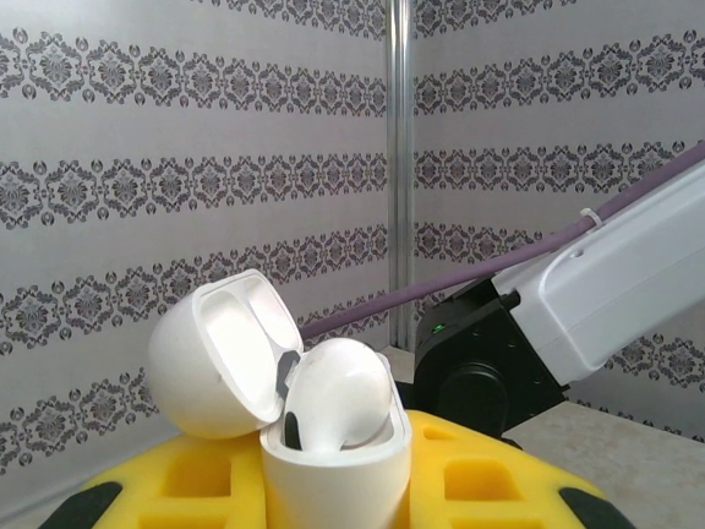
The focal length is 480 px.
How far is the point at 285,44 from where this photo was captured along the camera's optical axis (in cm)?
72.3

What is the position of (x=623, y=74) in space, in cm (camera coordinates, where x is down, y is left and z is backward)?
(-26.0, -37.0, -66.0)

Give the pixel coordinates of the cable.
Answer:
(375, 303)

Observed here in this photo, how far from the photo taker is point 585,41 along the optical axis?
0.684 metres

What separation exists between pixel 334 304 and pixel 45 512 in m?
0.510

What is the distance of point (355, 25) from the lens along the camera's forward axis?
821 millimetres

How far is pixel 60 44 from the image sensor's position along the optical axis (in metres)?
0.507

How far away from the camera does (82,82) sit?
52.7 cm

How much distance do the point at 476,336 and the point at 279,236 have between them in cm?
56.1

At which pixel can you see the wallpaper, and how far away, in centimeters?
(136, 181), 58.6 centimeters

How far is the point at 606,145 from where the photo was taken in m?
0.690

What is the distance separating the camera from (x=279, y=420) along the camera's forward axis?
0.231 feet

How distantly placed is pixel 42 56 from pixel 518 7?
658mm

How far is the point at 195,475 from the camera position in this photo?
0.072 meters

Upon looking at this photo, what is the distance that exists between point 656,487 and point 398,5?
0.821m

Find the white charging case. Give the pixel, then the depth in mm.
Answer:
(334, 481), 60 mm

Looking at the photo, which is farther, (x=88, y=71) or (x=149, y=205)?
(x=149, y=205)

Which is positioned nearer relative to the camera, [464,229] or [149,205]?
[149,205]

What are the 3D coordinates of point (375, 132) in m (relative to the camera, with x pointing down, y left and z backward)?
(-0.244, -0.042, -0.892)

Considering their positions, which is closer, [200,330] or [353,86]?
[200,330]
